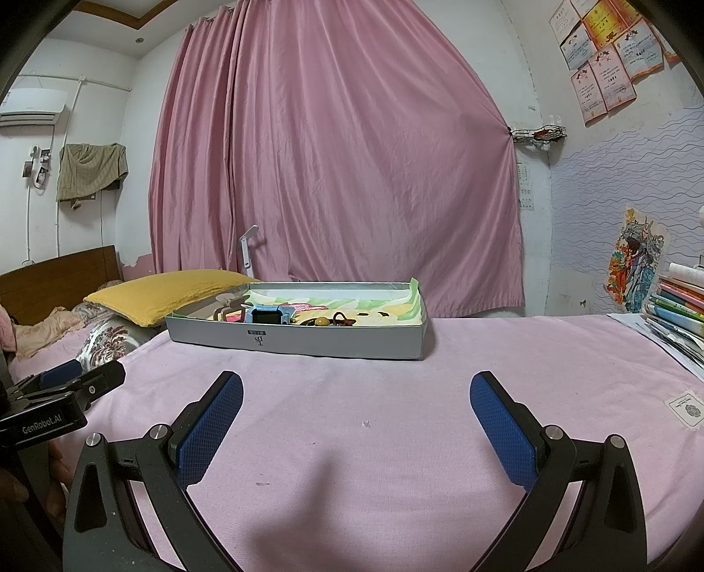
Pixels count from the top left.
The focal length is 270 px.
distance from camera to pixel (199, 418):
7.1 cm.
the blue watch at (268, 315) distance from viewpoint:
31.6 cm.
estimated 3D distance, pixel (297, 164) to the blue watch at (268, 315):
130.4 cm.
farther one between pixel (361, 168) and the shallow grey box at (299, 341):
Pixel (361, 168).
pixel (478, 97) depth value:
104.8 cm.
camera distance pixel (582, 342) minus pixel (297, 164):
-109.8 cm.
